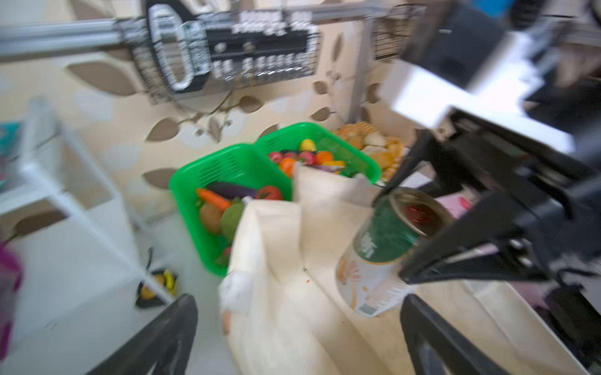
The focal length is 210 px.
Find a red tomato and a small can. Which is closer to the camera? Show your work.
Red tomato: at (270, 192), depth ~ 55.6 cm
Small can: at (410, 216), depth ~ 15.6 cm
Comparison: 15.6 < 55.6
Closer: small can
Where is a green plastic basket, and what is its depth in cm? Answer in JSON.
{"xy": [236, 164], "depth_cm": 69.6}
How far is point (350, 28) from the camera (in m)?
0.723
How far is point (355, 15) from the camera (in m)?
0.671
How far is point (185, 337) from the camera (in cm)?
8.6
